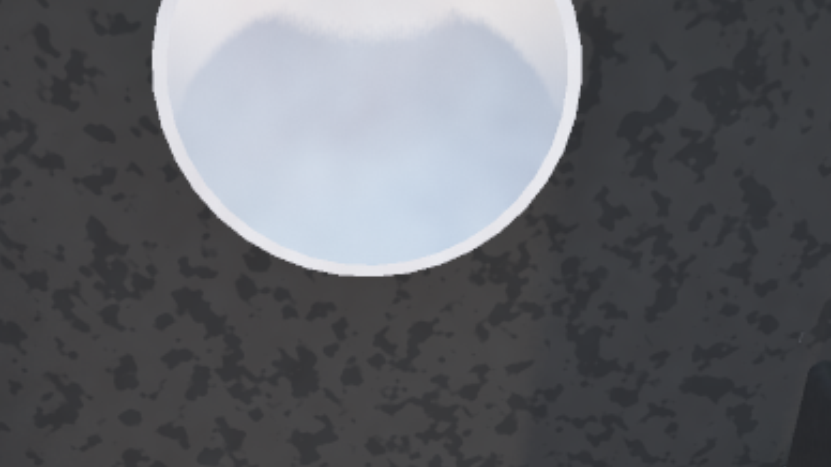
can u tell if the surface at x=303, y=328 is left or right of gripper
Left.

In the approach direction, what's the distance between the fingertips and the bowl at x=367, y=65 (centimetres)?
Looks like 13.6 centimetres.

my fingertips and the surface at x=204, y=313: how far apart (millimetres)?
159 millimetres from the fingertips.

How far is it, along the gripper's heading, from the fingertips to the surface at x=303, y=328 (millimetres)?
Around 138 millimetres to go.

